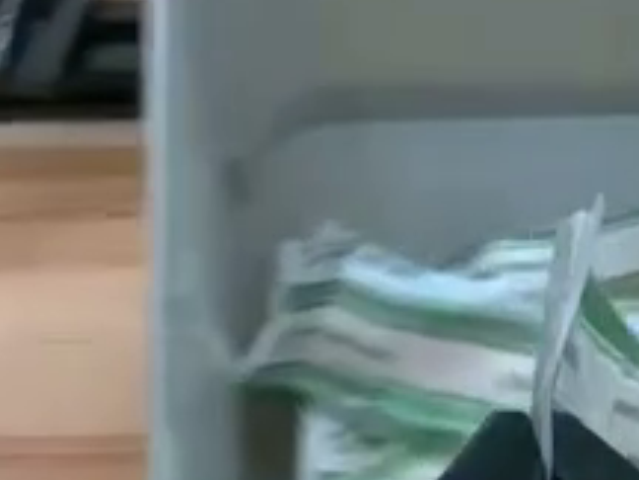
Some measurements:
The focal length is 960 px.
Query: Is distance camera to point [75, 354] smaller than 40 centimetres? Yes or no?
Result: yes
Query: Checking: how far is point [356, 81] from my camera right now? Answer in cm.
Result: around 21.0 centimetres
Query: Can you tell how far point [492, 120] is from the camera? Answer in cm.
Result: around 22.2 centimetres
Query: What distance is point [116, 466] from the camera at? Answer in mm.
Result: around 196 millimetres
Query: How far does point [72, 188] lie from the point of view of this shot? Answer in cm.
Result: around 22.4 centimetres
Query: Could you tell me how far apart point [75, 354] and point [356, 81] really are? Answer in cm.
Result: around 8.3 centimetres
